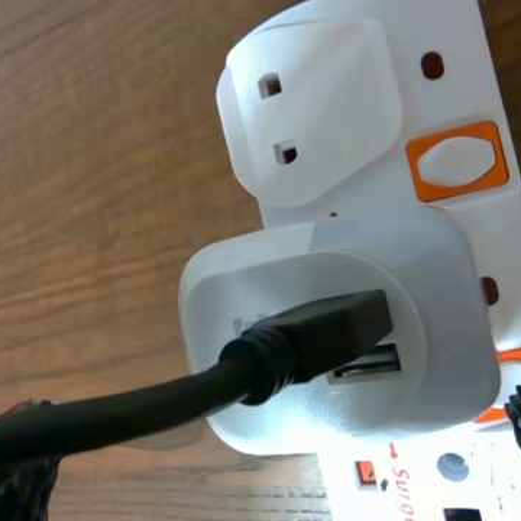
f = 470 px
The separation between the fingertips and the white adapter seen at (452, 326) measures 4.2 centimetres.
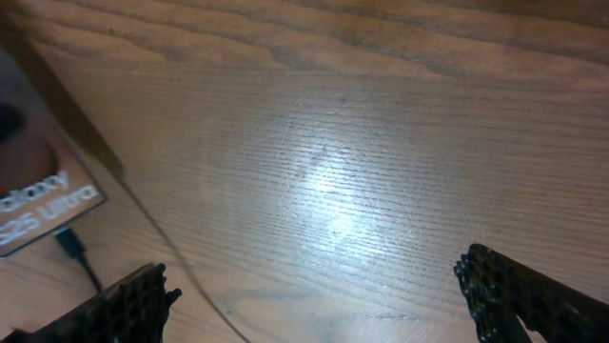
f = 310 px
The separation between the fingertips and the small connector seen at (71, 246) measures 34.0 centimetres.
